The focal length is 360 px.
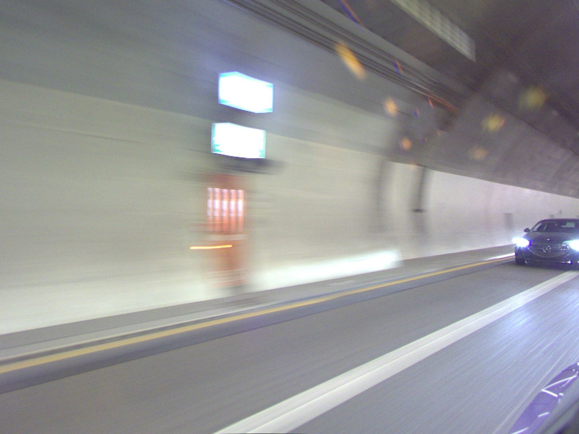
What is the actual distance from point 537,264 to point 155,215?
37.8 feet

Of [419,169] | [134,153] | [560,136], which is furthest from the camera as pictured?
[560,136]

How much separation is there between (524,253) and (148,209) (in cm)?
1146

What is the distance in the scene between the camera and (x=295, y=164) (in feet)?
25.3

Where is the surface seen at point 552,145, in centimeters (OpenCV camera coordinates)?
(1370, -362, 1979)

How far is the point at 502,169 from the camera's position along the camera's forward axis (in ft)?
57.8

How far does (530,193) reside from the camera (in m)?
21.8

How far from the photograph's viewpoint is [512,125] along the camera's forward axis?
1519 centimetres

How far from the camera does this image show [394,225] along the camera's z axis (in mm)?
11561

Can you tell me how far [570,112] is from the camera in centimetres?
1733

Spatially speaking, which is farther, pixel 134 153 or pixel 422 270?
pixel 422 270

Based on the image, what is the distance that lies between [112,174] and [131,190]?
34cm

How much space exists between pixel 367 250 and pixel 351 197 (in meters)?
1.37

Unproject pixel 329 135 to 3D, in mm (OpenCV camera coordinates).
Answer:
(894, -1775, 8174)

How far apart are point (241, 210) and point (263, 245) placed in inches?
32.0

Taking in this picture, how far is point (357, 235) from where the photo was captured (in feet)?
30.2

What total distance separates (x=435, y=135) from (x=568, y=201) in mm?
23926

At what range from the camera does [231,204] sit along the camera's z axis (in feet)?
21.5

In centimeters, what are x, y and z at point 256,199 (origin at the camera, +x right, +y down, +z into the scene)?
(-66, -34, 701)

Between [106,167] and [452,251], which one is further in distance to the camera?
[452,251]

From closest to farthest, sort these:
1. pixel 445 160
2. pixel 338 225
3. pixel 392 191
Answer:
pixel 338 225
pixel 392 191
pixel 445 160

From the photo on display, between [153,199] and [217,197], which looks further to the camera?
[217,197]

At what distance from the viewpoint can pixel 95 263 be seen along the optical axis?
191 inches
